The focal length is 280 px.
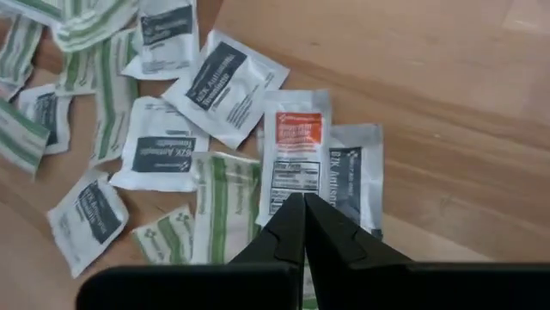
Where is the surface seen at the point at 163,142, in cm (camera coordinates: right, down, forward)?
(-6.4, -0.7, 15.2)

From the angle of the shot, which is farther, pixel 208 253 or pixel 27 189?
pixel 27 189

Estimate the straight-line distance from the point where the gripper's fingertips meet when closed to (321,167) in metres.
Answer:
0.018

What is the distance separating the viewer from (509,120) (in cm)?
10.4

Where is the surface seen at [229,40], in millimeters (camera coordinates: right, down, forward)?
(-28, -63, 151)

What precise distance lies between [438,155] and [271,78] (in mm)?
83

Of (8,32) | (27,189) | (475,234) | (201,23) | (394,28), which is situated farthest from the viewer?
(8,32)

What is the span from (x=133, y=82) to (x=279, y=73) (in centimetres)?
9.5

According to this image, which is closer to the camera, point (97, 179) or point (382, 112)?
point (382, 112)

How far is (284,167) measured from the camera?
0.411 ft

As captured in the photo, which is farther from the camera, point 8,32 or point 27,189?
point 8,32

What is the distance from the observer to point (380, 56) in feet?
0.407

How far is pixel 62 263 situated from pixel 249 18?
0.597ft

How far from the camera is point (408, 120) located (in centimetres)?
11.6

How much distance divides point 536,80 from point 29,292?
285mm

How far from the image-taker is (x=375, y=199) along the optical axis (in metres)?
0.111

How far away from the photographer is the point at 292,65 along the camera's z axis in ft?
0.451

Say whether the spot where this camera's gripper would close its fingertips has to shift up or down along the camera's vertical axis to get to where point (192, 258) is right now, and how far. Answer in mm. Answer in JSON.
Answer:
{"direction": "down", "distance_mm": 32}

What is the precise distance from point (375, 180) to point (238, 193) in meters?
0.063

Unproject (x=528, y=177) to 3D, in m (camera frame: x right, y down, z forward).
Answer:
(0.090, 0.008, 0.100)

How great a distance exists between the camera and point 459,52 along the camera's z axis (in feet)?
0.373

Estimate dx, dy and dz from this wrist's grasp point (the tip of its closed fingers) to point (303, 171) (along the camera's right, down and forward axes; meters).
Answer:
(0.000, -0.011, 0.013)

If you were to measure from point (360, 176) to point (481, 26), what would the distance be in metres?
0.079

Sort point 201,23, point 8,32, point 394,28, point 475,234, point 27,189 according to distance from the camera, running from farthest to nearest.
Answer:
point 8,32
point 27,189
point 201,23
point 394,28
point 475,234

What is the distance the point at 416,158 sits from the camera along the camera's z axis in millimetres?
113

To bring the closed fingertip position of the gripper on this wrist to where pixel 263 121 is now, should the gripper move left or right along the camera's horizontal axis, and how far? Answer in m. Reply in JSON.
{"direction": "left", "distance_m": 0.019}

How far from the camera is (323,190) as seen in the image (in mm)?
117
